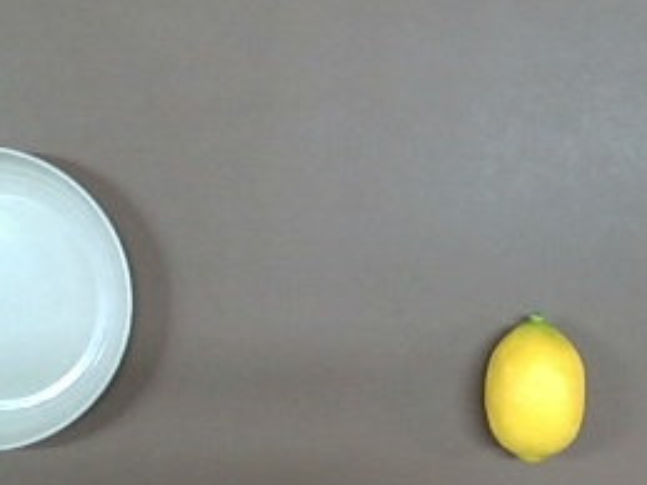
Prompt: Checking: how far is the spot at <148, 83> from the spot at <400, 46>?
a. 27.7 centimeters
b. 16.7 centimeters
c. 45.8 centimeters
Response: b. 16.7 centimeters

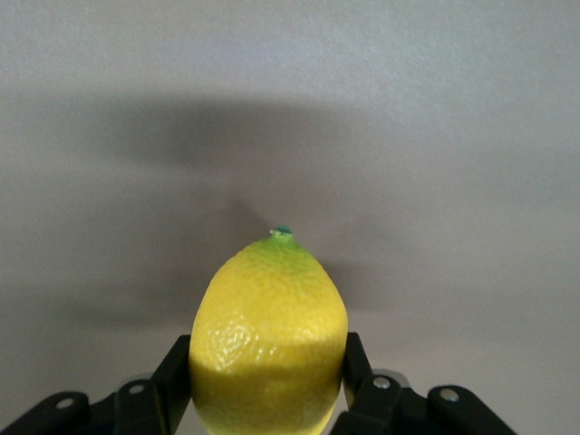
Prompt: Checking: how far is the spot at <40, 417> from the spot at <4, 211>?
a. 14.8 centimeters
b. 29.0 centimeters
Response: a. 14.8 centimeters

